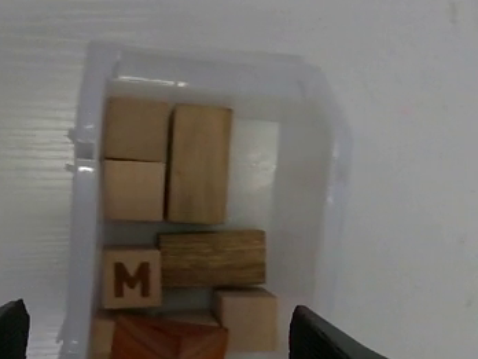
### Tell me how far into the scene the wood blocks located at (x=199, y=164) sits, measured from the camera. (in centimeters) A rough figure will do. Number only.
27

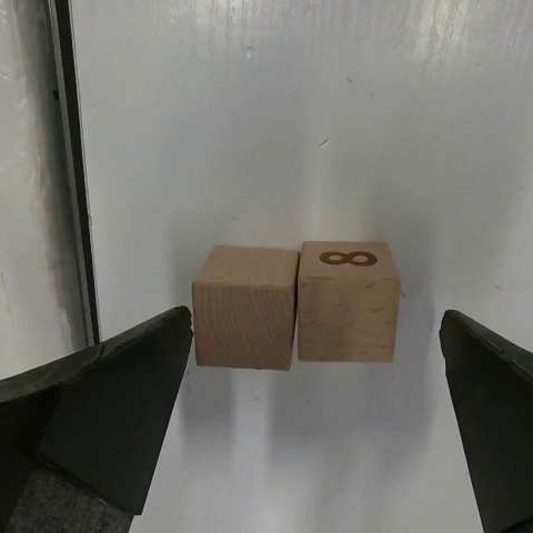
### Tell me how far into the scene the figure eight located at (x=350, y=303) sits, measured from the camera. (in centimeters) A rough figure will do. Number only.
13

